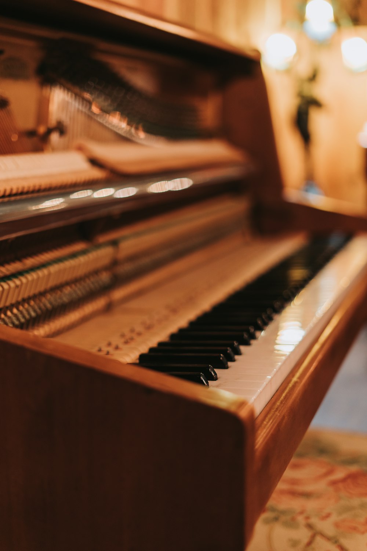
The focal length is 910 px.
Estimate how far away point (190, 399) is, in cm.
69.1
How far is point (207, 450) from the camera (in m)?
0.69
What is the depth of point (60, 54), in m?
1.01
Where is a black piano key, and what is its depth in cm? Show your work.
Location: (184, 358)
Edge pixels: (138, 357), (226, 361)
Size in the image = √((226 − 138)² + (361 − 357)²) = 88 px
True size ≈ 8.0 cm
Distance from the camera = focal length × true size / size in the image = 910 × 8.0 / 88 = 82.7 cm
